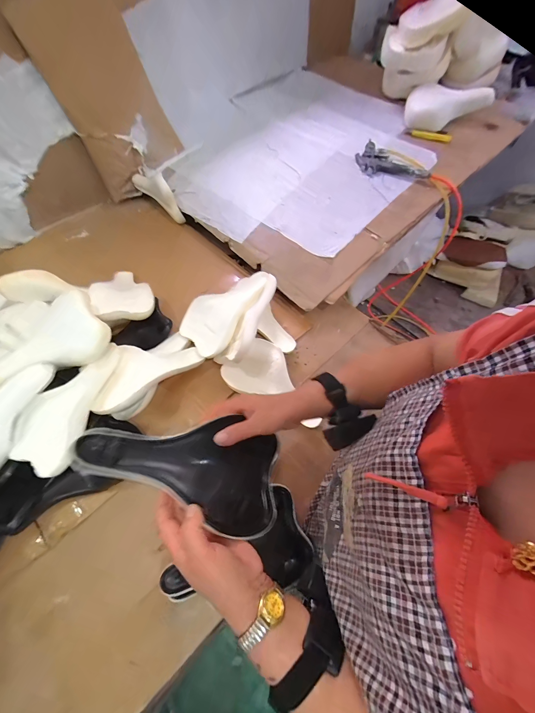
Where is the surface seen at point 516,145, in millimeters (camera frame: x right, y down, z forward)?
(1056, -893, 1176)

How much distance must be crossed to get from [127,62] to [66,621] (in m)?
1.40

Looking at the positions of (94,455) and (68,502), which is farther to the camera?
(68,502)

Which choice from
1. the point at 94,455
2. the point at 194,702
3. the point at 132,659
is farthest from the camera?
the point at 194,702

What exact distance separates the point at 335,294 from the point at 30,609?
830 mm

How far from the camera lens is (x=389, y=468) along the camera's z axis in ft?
0.80

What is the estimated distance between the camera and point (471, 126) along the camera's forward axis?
87.1 centimetres

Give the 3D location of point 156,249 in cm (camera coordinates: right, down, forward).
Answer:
(-31.9, -30.7, 79.7)

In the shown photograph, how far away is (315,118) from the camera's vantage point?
101.4 cm

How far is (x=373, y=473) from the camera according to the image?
252 millimetres

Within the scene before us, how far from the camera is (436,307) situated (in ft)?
4.94

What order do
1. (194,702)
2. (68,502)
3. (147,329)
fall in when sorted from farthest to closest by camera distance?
(194,702) → (147,329) → (68,502)

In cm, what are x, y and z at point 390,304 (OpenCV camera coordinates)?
(67.4, -28.6, 152.6)

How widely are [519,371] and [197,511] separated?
1.014 feet

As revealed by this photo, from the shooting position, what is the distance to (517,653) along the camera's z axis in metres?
0.13

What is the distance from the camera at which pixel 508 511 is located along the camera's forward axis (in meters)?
0.17

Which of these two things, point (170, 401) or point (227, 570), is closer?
point (227, 570)

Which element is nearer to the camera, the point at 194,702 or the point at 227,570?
the point at 227,570

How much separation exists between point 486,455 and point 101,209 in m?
1.19

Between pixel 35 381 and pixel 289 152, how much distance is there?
1.12 meters

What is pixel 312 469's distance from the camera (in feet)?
1.88

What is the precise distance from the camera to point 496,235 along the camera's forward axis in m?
1.44

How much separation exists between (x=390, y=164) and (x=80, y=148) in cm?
94.2
